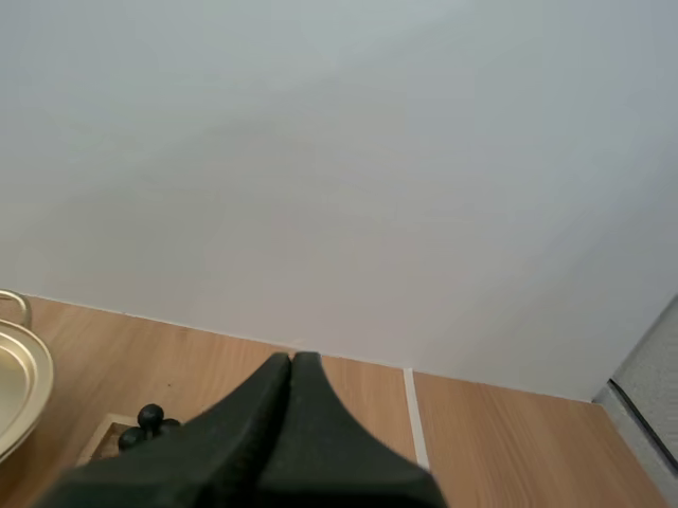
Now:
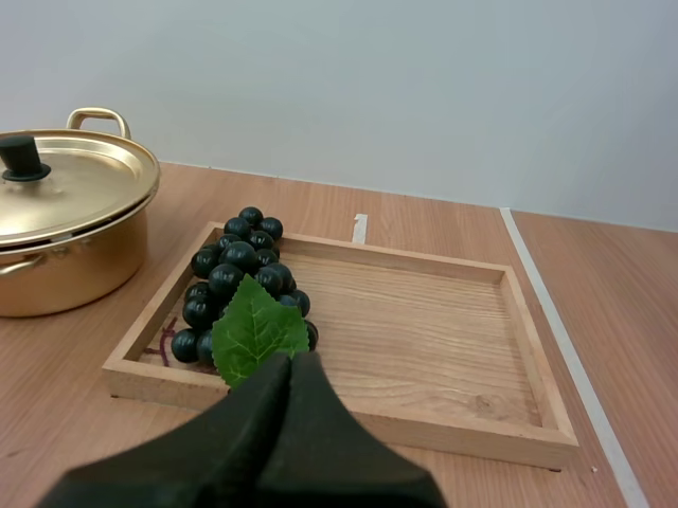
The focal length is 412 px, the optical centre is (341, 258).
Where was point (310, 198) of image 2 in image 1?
[222, 357]
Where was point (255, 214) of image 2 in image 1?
[156, 414]
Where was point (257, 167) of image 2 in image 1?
[173, 317]
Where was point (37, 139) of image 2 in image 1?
out of view
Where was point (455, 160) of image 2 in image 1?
[362, 326]
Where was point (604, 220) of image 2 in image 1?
[493, 381]
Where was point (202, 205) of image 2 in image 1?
[107, 371]
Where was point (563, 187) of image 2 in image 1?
[457, 354]
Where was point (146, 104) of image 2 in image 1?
[59, 254]
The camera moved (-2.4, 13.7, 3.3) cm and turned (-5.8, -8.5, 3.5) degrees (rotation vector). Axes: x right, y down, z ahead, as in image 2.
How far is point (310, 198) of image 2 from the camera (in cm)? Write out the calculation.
Match in image 1: (222, 357)
Lens distortion: small
Without the rotation = (222, 357) rotated by (5.8, 8.5, -3.5) degrees = (292, 316)
Shift in y = 316 - 198 = 118 px
Pixels from centre = 316 - 258 = 58 px
Depth = (focal length · move down - pixels from centre · move ahead) / shift = (412 · 13.7 - 58 · 3.3) / 118 = (5644.4 - 191.4) / 118 = 5453 / 118 = 46.2 cm
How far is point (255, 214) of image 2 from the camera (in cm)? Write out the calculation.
Match in image 1: (156, 414)
Lens distortion: small
Without the rotation = (156, 414) rotated by (5.8, 8.5, -3.5) degrees = (238, 370)
Shift in y = 370 - 214 = 156 px
Pixels from centre = 370 - 258 = 112 px
Depth = (focal length · move down - pixels from centre · move ahead) / shift = (412 · 13.7 - 112 · 3.3) / 156 = (5644.4 - 369.6) / 156 = 5274.8 / 156 = 33.8 cm
